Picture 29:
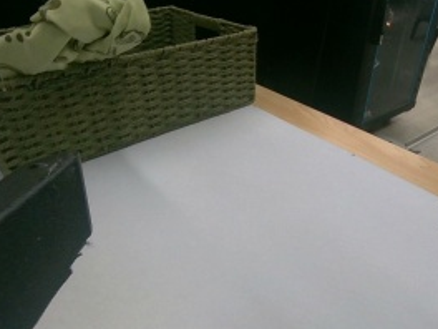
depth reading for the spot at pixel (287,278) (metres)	0.304
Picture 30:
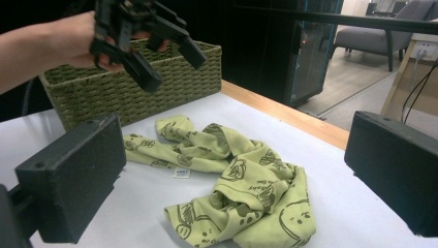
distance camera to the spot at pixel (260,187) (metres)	0.260
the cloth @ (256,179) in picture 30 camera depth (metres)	0.272
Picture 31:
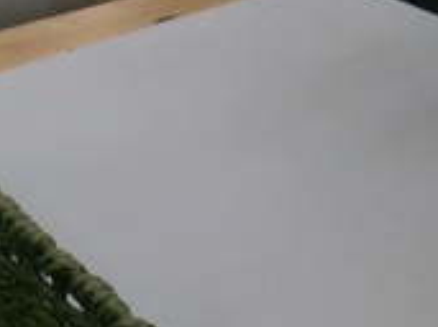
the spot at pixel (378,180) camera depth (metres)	0.398
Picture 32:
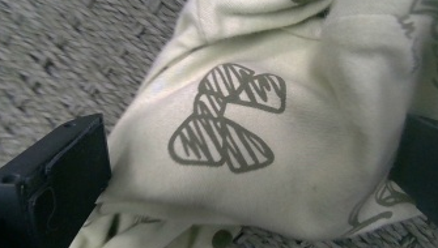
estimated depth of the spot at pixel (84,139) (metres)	0.075
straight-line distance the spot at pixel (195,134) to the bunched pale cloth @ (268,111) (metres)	0.022
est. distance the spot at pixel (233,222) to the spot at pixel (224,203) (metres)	0.010
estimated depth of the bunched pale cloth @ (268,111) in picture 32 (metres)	0.080
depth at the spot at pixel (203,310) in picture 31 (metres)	0.284
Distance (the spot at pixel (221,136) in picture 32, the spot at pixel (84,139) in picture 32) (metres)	0.037
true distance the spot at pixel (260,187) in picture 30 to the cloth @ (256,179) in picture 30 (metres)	0.014
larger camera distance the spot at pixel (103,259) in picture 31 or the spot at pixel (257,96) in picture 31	spot at pixel (257,96) in picture 31
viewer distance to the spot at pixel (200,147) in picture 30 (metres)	0.348
